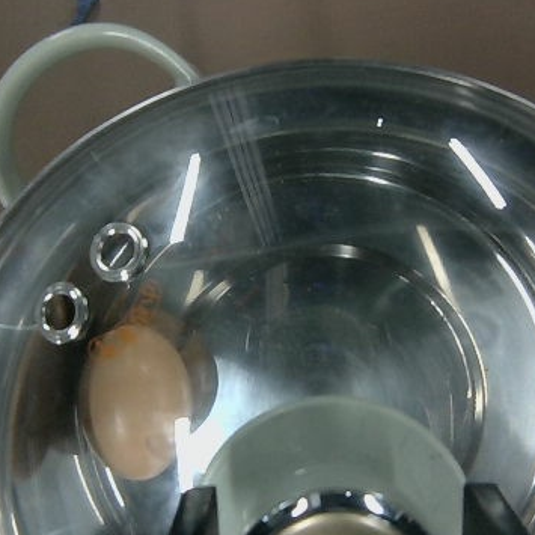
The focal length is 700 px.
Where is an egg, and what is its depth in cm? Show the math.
Pixel: (137, 391)
Edges: (137, 324), (137, 479)
Span in pixels = 479 - 324 = 155 px
Physical span ≈ 5.8 cm
Depth = focal length * physical span / span in pixels = 700 * 5.8 / 155 = 26.2 cm
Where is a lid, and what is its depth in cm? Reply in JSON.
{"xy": [315, 240], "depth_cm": 27.9}
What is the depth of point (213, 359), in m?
0.285
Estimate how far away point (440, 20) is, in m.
0.318
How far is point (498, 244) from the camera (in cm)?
27.0
